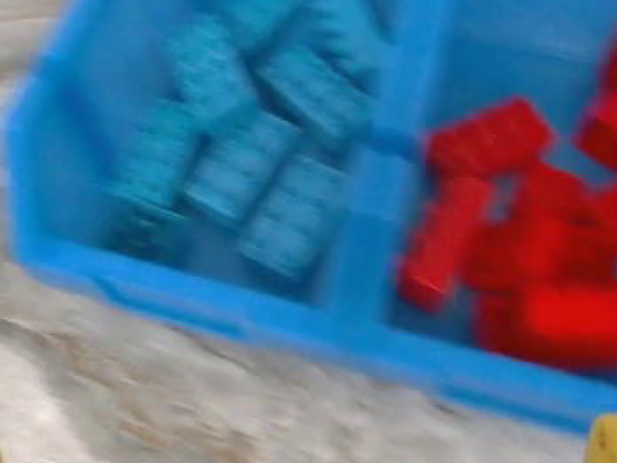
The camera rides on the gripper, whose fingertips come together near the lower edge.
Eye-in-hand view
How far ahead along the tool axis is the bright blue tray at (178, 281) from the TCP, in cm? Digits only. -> 18
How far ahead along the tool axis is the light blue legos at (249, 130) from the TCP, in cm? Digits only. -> 28
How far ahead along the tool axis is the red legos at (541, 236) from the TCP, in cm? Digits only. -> 21
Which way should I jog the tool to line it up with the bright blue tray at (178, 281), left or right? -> left
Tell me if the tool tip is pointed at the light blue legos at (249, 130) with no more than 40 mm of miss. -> no
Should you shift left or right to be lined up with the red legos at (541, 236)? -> right
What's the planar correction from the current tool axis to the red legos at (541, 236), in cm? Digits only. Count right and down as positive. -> 12, 8
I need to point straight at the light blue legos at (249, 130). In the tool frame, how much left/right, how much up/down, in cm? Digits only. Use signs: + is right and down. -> -2, 6
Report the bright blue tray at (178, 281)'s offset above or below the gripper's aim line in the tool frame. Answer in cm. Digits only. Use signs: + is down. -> 9
